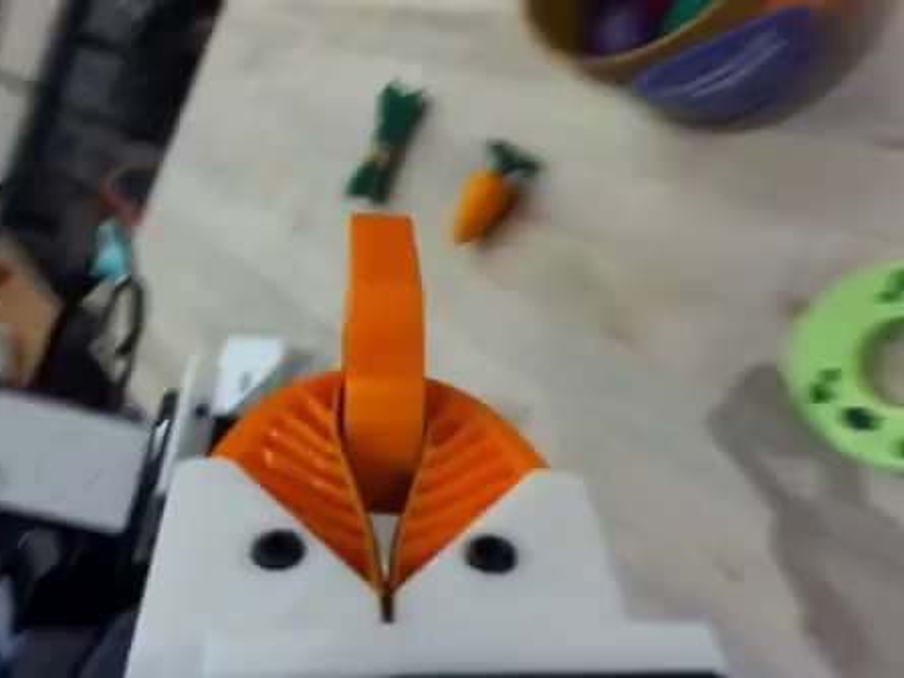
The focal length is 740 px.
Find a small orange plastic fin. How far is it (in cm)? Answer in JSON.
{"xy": [382, 412], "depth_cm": 17.3}
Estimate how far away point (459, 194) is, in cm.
54.0
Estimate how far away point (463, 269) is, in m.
0.52
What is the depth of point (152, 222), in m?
0.93
